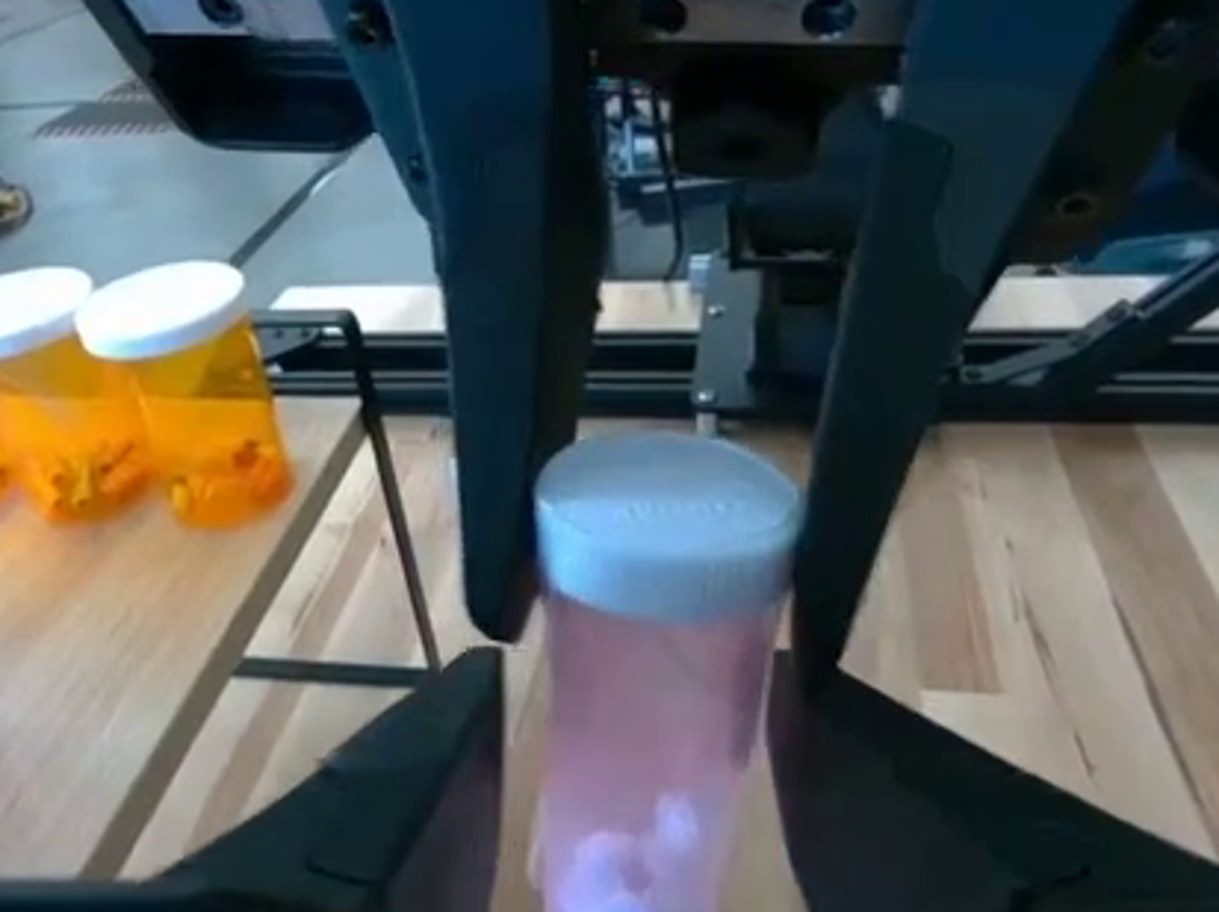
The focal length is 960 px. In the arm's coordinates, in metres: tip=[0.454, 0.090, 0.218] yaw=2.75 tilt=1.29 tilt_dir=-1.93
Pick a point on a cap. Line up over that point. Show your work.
Cap: at (7, 314)
Spot straight below the gripper: (655, 696)
Offset right in the image ≈ -0.167 m
Offset up in the image ≈ 0.169 m
Image right, in the arm's axes = (cos(yaw), sin(yaw)) = (cos(2.75), sin(2.75)) = (-0.924, 0.382)
Image up, in the arm's axes = (-sin(yaw), cos(yaw)) = (-0.382, -0.924)
Move = offset right × image right + offset up × image up = -0.167 × (-0.924, 0.382) + 0.169 × (-0.382, -0.924) = (0.090, -0.220) m
New position = tip + move = (0.454, 0.090) + (0.090, -0.220) = (0.544, -0.130) m
Distance to move = √(0.090² + (-0.220)²) = 0.238 m
Lined up before moving (within 0.02 m)? 0.238 ≥ 0.02, so no
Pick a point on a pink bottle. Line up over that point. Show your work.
Pink bottle: at (668, 512)
Spot straight below the gripper: (655, 696)
Offset right in the image ≈ 0.003 m
Offset up in the image ≈ 0.004 m
Image right, in the arm's axes = (cos(yaw), sin(yaw)) = (cos(2.75), sin(2.75)) = (-0.924, 0.382)
Image up, in the arm's axes = (-sin(yaw), cos(yaw)) = (-0.382, -0.924)
Move = offset right × image right + offset up × image up = 0.003 × (-0.924, 0.382) + 0.004 × (-0.382, -0.924) = (-0.004, -0.003) m
New position = tip + move = (0.454, 0.090) + (-0.004, -0.003) = (0.450, 0.087) m
Distance to move = √((-0.004)² + (-0.003)²) = 0.005 m
Lined up before moving (within 0.02 m)? 0.005 < 0.02, so yes
